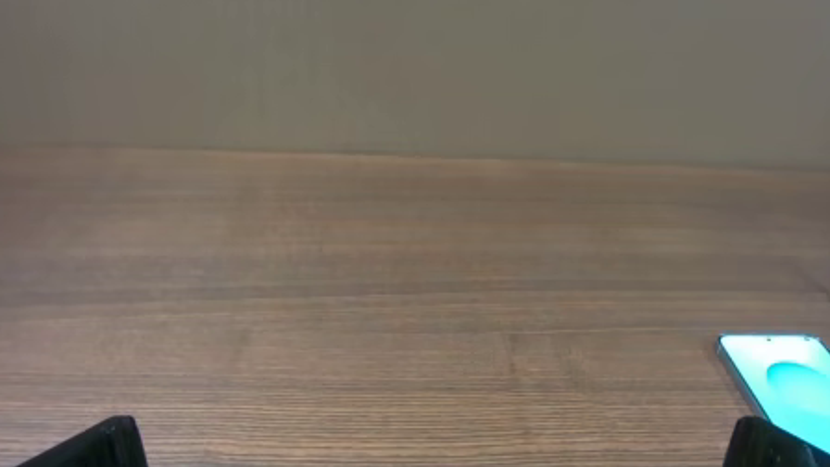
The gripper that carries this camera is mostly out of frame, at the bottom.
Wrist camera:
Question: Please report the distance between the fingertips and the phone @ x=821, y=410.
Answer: 33.1 cm.

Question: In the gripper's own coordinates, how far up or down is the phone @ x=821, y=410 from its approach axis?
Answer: Down by 16.6 cm.

